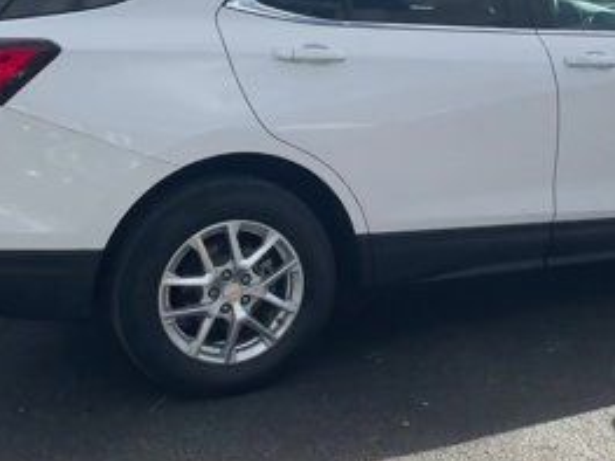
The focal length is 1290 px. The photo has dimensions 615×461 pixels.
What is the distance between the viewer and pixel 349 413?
4.42 metres

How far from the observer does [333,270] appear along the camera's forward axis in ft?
14.9

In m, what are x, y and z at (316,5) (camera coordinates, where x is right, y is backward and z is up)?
(0.03, -4.49, 0.79)

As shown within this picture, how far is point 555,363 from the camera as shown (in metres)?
4.81

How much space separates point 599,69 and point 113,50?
1822 mm

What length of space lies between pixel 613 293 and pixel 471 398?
1.41 m

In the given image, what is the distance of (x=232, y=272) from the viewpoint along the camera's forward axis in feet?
14.5

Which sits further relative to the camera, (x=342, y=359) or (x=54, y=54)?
(x=342, y=359)

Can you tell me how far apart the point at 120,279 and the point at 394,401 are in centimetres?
102

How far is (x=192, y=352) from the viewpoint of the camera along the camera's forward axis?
14.6ft

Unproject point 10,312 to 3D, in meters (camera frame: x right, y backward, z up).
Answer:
(-0.95, -4.32, -0.26)

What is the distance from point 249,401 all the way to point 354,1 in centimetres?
144

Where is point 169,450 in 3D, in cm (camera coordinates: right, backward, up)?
(-42, -415, -68)

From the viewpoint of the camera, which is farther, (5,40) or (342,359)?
(342,359)

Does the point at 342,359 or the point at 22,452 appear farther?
the point at 342,359

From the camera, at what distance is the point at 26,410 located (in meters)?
4.50

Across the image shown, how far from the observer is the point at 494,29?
15.4 feet

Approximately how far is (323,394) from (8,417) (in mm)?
1051

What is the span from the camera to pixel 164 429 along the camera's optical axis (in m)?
4.30

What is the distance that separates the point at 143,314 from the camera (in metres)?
4.34

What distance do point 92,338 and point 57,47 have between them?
145cm
